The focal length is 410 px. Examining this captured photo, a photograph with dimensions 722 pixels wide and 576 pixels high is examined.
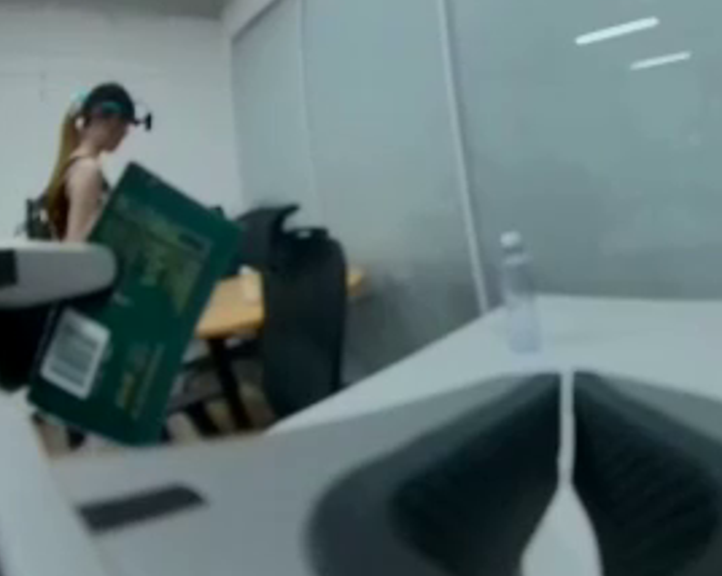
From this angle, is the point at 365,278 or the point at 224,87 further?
the point at 224,87

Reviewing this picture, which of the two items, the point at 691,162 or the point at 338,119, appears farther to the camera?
the point at 338,119

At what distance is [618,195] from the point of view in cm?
99.3

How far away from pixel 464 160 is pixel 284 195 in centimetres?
156.4

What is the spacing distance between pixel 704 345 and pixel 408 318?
151.2 cm

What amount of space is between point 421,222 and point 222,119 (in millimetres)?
2325

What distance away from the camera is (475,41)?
125.7 cm

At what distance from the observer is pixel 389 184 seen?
6.049ft

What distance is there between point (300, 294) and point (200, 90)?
286.0 centimetres

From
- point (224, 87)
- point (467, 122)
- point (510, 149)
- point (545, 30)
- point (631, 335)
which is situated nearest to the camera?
point (631, 335)

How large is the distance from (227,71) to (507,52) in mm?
2824

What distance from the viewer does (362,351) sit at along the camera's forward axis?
242.9 centimetres

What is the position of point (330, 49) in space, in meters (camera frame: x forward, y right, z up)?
(2.012, -0.248, 1.200)

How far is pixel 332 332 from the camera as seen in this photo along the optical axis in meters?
0.949

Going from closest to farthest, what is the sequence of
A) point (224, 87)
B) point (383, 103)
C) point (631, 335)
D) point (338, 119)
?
point (631, 335) < point (383, 103) < point (338, 119) < point (224, 87)

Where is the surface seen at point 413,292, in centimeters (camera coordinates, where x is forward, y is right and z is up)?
(190.6, 23.0, -2.1)

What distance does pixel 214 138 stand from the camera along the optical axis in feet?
10.787

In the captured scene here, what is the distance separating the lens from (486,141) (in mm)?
1338

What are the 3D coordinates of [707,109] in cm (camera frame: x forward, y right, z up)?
(69.9, 85.1, 43.8)

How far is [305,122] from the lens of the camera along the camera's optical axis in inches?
92.17

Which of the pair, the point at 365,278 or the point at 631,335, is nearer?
the point at 631,335

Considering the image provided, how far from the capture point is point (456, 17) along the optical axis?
1299 mm

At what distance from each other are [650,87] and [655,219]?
0.393 m
